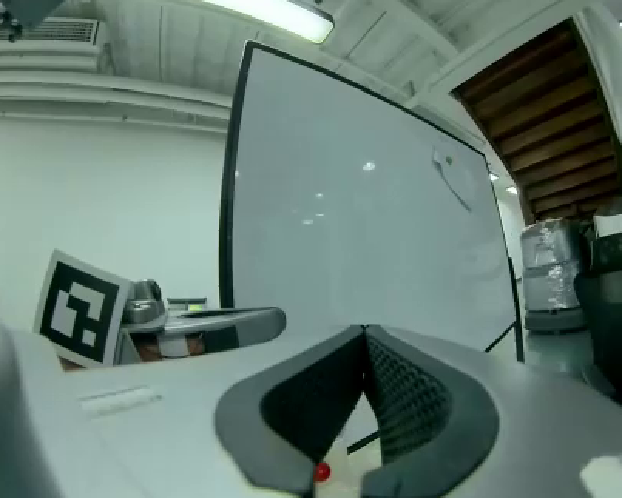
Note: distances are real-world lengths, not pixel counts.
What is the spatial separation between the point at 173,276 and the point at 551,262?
3246 millimetres

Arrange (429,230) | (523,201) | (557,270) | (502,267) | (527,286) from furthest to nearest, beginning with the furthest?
(523,201)
(527,286)
(557,270)
(502,267)
(429,230)

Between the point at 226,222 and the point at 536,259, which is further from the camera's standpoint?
the point at 536,259

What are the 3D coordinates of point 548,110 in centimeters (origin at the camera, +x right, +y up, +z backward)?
(206.4, 119.4, -115.1)

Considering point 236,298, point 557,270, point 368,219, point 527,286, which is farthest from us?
point 527,286

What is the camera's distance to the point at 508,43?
86.7 centimetres

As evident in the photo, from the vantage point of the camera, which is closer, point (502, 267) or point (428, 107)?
point (502, 267)

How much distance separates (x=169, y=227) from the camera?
1898mm

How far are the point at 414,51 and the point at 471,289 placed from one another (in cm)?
193.8

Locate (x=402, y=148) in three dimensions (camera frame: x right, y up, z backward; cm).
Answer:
(28.0, 31.6, -64.8)

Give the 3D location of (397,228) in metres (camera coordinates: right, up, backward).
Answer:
(0.227, 0.050, -0.586)

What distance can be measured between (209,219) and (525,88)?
9.958 feet

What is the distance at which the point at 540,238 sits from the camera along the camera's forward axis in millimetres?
1476

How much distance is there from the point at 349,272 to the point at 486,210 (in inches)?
32.26

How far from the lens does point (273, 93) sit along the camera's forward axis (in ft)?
1.55

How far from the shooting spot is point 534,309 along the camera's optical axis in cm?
160.0

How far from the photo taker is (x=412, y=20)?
3.169ft

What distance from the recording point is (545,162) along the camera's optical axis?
1.61m

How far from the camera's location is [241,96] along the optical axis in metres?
0.44

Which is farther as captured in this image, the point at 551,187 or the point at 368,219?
the point at 551,187

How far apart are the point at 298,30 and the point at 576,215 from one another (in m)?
3.31

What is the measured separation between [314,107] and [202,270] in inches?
69.74

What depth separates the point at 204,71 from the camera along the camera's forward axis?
169.2cm
